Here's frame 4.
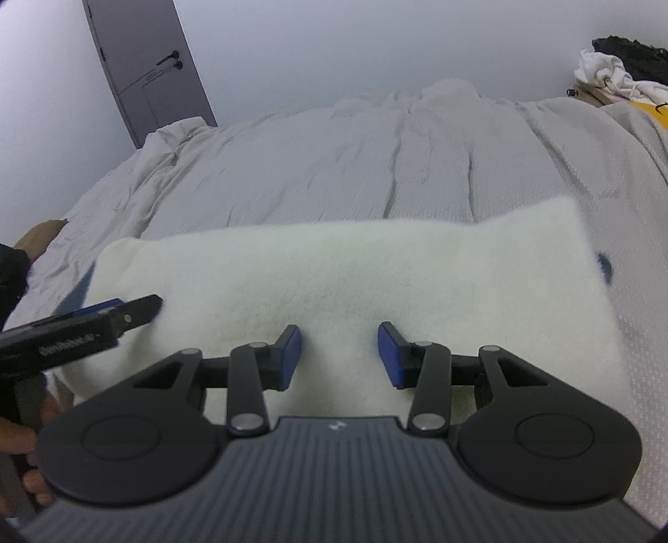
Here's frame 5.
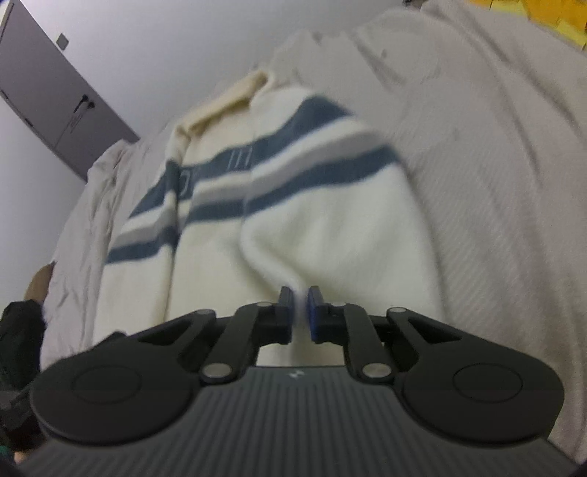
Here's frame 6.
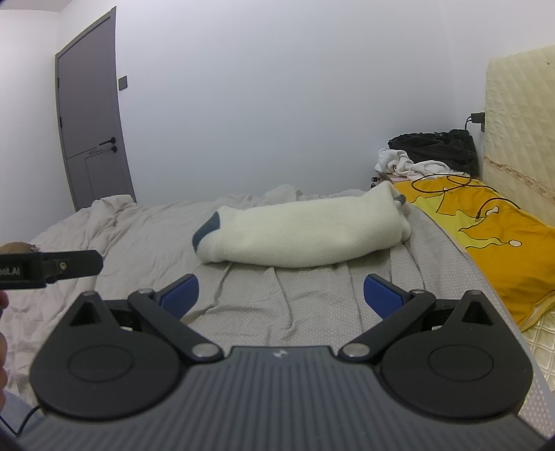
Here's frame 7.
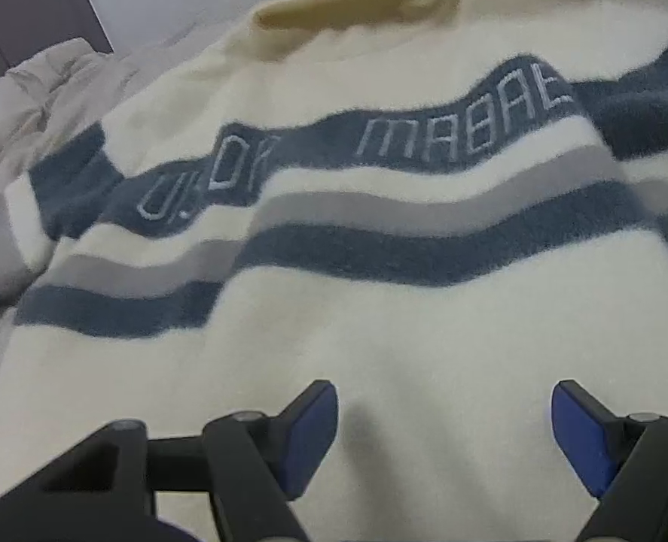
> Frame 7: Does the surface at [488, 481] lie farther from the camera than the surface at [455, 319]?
no
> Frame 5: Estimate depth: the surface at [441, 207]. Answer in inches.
9 inches
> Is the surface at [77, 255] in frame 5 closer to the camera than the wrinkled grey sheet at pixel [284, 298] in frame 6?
no
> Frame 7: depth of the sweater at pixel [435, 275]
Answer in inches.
9 inches
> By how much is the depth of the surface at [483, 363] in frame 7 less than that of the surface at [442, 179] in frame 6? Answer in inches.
27 inches
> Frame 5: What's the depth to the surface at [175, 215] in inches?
16 inches
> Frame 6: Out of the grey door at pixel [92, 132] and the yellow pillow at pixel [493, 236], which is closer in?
the yellow pillow
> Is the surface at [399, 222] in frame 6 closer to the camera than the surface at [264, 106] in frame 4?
yes
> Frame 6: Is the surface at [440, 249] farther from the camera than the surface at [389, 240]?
no
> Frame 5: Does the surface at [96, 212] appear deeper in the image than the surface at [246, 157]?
yes
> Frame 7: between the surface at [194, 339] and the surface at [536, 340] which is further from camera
the surface at [194, 339]
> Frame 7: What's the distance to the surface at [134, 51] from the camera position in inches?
34 inches
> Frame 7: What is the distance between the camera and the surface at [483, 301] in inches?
8 inches
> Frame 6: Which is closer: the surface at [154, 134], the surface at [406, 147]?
the surface at [406, 147]
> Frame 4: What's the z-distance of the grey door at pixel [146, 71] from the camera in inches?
52 inches
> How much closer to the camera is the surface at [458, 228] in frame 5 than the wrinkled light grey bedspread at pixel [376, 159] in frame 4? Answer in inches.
8 inches
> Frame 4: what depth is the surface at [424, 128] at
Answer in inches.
18 inches
